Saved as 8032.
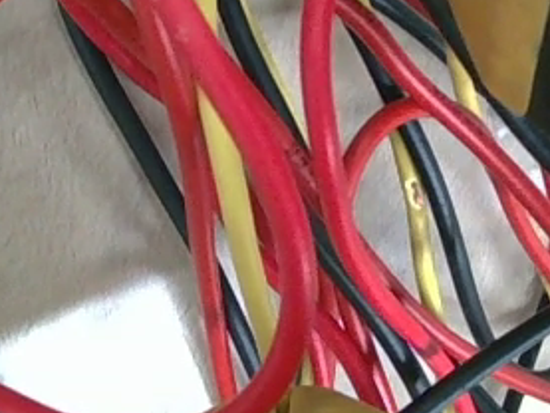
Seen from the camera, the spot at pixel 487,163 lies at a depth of 12.3 centimeters.
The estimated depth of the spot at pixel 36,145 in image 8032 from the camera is 10.5 centimeters.
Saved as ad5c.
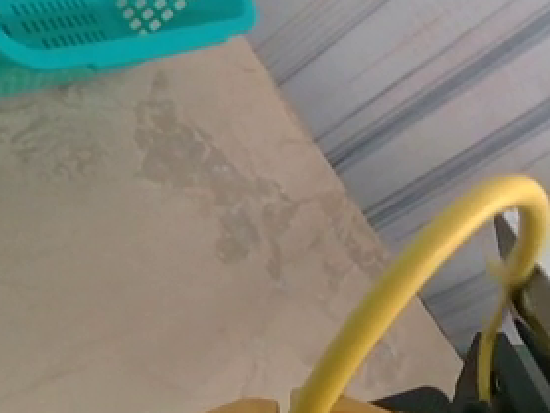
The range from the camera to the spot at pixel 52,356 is 44.3 centimeters.
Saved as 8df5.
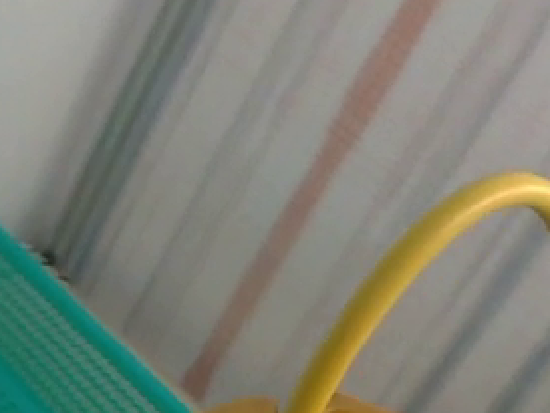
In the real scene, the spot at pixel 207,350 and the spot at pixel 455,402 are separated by 30.5 centimeters, point to point.
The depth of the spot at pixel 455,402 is 83.4 centimeters.
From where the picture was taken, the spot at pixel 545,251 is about 77.3 centimeters away.
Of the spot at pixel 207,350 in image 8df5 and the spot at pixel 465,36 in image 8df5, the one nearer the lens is the spot at pixel 465,36 in image 8df5.
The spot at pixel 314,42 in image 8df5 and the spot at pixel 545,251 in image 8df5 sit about 32.7 centimeters from each other.
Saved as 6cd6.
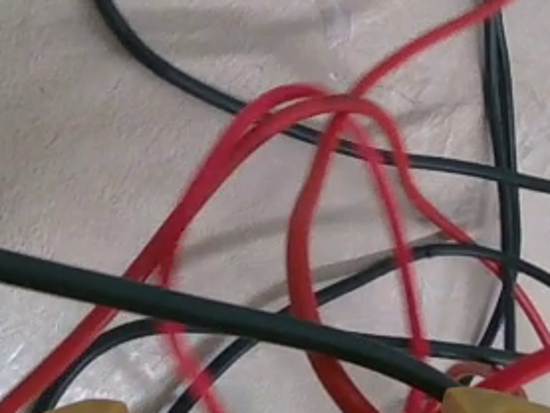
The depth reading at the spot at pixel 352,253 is 18.3 centimeters.
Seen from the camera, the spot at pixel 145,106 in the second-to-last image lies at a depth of 94.7 centimeters.
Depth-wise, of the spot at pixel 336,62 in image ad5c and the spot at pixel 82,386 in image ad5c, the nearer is the spot at pixel 82,386 in image ad5c.
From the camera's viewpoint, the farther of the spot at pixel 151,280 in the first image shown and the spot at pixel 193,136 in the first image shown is the spot at pixel 151,280 in the first image shown.
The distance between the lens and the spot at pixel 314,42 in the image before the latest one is 84.9 centimeters.
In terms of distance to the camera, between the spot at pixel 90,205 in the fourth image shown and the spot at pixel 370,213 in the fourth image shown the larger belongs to the spot at pixel 370,213 in the fourth image shown.
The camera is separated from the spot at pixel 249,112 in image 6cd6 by 15.3 centimeters.
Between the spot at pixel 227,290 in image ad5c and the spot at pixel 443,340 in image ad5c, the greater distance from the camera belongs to the spot at pixel 443,340 in image ad5c.
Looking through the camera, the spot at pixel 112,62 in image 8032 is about 10.1 centimeters away.
